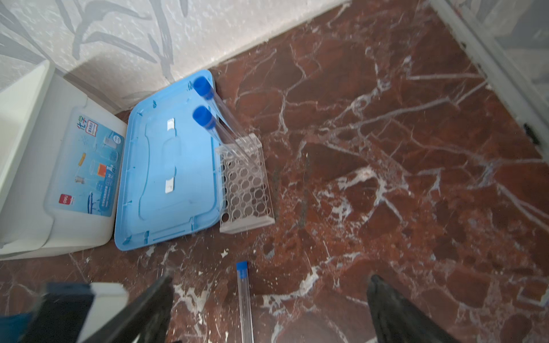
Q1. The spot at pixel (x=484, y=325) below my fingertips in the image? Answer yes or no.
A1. yes

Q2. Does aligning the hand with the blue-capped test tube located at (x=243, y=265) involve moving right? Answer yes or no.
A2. no

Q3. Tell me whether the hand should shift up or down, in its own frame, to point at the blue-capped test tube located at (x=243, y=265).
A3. down

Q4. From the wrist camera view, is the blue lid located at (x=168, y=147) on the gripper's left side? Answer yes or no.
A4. yes

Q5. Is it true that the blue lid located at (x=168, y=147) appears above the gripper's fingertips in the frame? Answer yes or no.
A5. yes

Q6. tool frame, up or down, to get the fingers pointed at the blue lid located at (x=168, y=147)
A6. down

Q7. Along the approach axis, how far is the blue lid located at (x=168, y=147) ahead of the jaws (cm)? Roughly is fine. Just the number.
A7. 34

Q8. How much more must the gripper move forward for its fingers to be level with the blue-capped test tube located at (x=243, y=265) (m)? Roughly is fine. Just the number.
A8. 0.13

